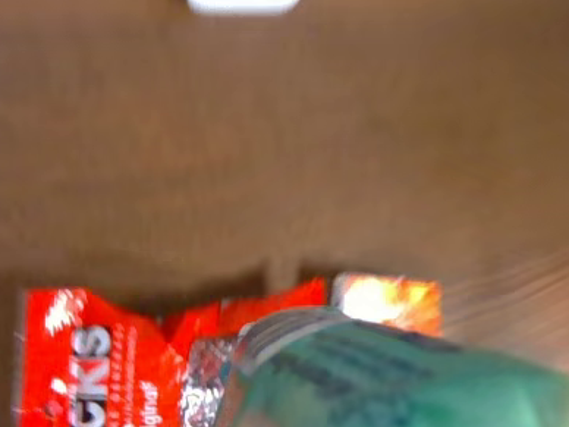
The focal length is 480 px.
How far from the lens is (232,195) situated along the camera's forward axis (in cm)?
31.8

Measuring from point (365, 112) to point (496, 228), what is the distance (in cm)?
14.7

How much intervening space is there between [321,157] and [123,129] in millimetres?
134

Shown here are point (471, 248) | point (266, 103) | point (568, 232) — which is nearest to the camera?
point (266, 103)

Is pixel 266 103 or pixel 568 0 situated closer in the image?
pixel 266 103

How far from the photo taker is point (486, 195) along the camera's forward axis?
1.286ft

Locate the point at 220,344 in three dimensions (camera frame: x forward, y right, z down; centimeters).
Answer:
(25.6, -3.4, 7.0)

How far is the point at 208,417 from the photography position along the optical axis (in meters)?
0.242

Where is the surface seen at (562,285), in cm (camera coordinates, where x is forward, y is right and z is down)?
(39.6, 24.5, 6.3)

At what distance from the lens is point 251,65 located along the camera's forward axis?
13.74 inches

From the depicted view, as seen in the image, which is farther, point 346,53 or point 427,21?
point 427,21

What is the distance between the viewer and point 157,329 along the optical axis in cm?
25.2

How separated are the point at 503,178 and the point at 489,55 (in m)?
0.124

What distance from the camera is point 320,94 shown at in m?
0.363

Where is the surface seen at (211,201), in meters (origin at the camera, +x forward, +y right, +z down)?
(0.312, -0.046, -0.007)

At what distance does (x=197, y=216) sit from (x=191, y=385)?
0.106m

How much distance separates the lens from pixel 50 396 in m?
0.231

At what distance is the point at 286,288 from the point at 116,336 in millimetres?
111

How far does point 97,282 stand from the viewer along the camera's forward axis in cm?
27.8

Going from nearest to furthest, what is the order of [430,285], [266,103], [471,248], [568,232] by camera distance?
[430,285]
[266,103]
[471,248]
[568,232]

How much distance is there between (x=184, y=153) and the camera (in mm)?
315

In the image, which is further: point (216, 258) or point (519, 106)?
point (519, 106)

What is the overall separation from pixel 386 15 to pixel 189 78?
0.187m
